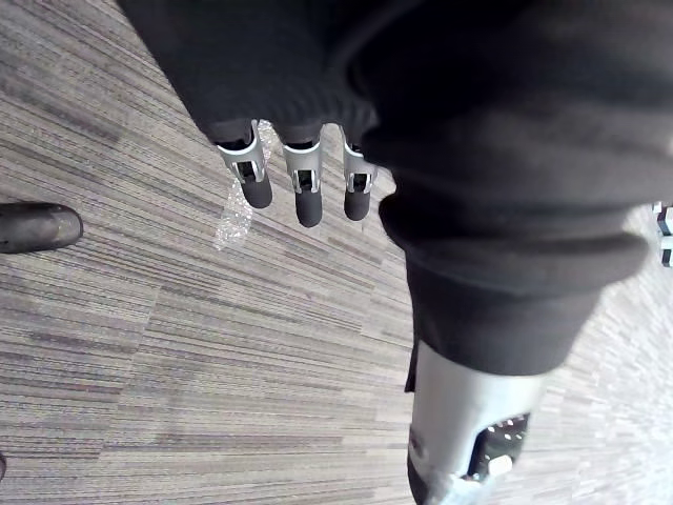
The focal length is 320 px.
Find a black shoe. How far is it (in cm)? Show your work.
Pixel: (32, 226)
Edge pixels: (41, 203), (41, 249)
Size in pixels = 249 − 203 = 46 px
Actual size ≈ 6.2 cm
Depth = focal length × actual size / size in pixels = 320 × 6.2 / 46 = 43.1 cm
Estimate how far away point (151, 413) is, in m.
0.534
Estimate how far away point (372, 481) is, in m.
0.862
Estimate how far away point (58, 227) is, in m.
0.426
